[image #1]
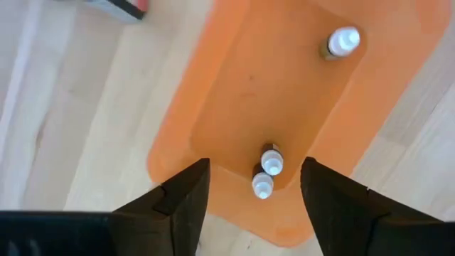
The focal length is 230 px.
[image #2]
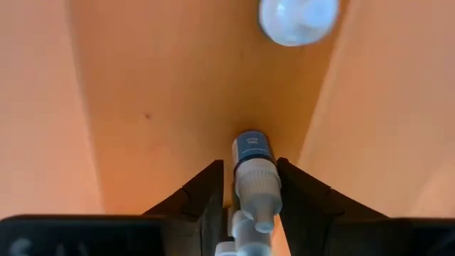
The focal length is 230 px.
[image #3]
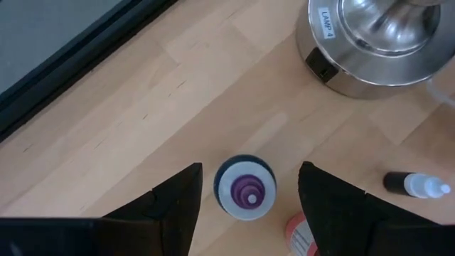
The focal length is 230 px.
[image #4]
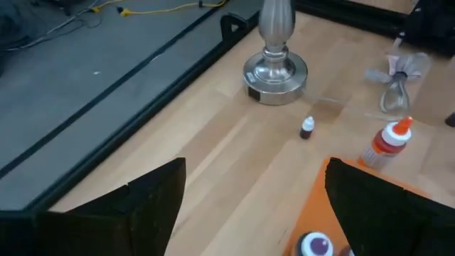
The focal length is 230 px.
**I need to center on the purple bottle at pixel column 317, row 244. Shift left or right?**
right

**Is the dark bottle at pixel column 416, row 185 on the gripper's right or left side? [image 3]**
right

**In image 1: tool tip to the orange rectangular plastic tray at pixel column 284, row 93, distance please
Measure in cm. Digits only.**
11.7

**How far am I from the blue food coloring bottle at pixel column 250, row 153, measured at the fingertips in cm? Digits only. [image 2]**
1.8

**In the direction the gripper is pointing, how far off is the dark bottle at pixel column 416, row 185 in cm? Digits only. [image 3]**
4.5

